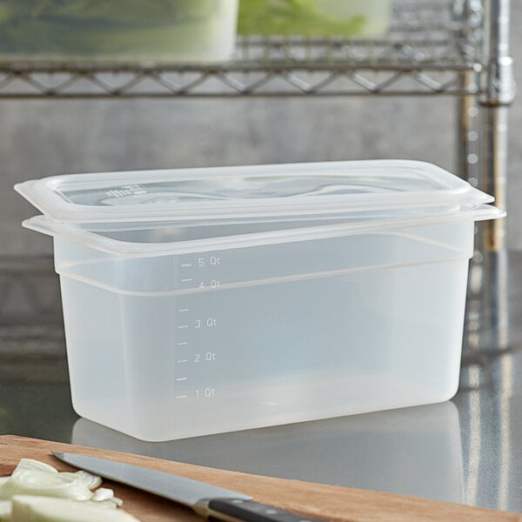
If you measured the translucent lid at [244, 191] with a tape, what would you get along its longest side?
roughly 36.1 cm
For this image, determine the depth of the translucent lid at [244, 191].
roughly 116.5 cm
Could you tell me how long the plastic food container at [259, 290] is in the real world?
roughly 29.6 cm
